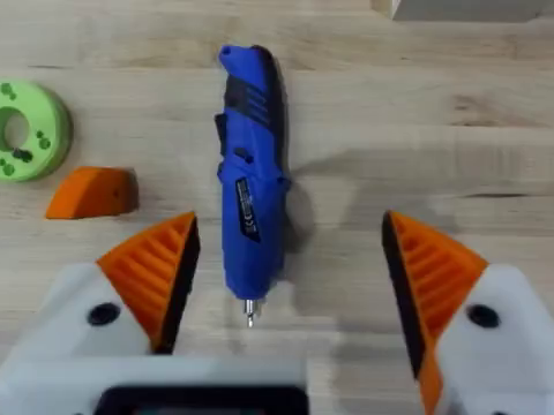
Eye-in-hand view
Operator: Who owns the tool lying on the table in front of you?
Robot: I can't tell from the photo.
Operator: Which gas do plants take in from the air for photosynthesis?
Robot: Carbon dioxide.
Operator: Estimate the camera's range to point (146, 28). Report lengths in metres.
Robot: Maybe 0.369 m.
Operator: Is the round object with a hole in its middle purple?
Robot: No, it's green.
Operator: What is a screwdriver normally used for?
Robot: It is used to drive screws in or take them out.
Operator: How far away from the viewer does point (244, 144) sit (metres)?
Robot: Looks like 0.328 m.
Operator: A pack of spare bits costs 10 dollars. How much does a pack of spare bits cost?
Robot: A pack of spare bits costs 10 dollars.
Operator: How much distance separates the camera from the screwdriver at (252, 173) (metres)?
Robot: The depth is 0.325 m.
